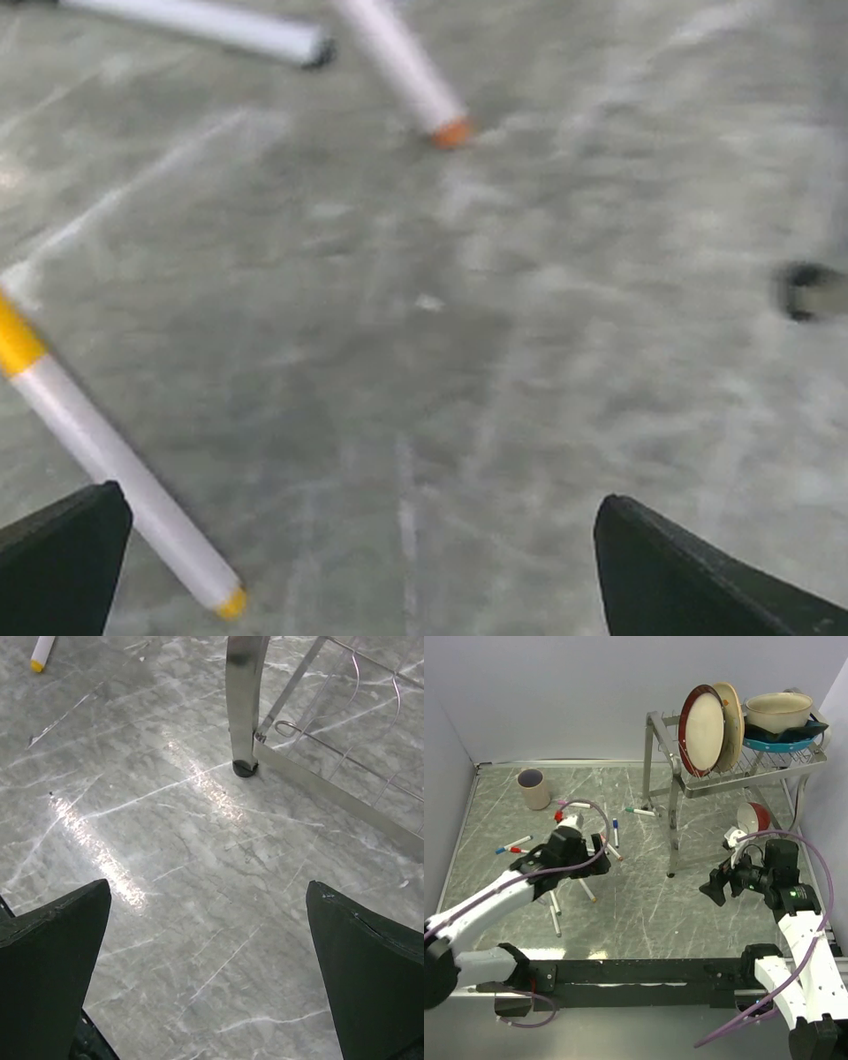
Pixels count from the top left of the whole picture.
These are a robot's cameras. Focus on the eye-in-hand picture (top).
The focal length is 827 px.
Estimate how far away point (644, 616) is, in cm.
12.1
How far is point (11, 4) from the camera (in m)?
0.208
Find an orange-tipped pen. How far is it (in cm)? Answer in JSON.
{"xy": [378, 37], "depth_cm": 23.8}
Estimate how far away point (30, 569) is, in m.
0.111
